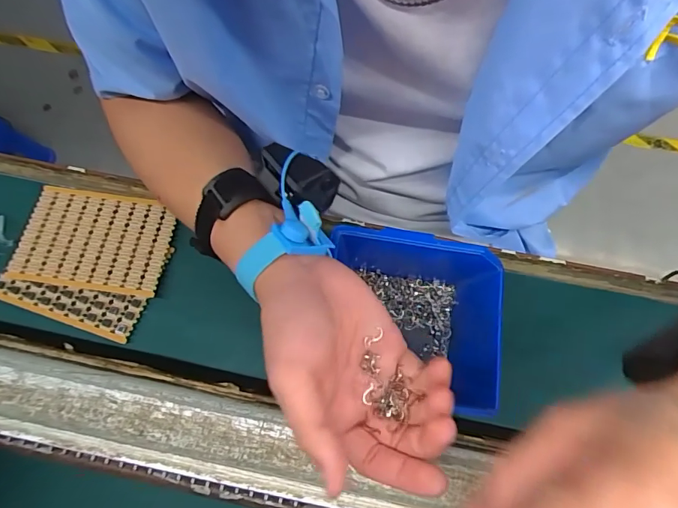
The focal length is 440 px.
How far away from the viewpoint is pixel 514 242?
46.1 cm

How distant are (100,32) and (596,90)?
31.3 centimetres

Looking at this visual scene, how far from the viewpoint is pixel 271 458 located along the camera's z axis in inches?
10.80

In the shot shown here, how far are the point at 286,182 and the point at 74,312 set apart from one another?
21.4 centimetres

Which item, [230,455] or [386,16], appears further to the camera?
[230,455]

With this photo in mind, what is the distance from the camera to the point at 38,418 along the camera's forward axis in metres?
0.285

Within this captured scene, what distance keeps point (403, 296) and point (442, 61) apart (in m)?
0.187

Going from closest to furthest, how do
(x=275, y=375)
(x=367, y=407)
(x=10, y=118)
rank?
1. (x=275, y=375)
2. (x=367, y=407)
3. (x=10, y=118)

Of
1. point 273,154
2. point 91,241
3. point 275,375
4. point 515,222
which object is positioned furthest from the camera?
point 515,222

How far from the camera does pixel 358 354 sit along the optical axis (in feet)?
0.867

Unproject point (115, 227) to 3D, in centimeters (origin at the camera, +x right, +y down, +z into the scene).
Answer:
(-19.7, -2.3, 39.5)

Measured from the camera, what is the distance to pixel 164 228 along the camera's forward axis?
15.42 inches

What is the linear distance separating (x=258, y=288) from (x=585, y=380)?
0.278 meters

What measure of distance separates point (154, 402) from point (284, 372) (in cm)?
11.6

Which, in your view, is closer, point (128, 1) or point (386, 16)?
point (386, 16)

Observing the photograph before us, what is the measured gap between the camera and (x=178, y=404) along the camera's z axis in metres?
0.286

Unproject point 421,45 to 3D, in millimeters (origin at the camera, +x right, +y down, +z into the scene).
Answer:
(47, -118, 248)

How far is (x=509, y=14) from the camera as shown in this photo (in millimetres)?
205

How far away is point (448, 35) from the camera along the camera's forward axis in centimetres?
24.0

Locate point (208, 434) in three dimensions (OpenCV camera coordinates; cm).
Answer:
(-8.2, 11.4, 28.0)

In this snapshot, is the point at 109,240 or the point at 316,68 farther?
the point at 109,240

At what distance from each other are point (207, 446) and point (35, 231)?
0.258 metres

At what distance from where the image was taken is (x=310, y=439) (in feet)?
0.700
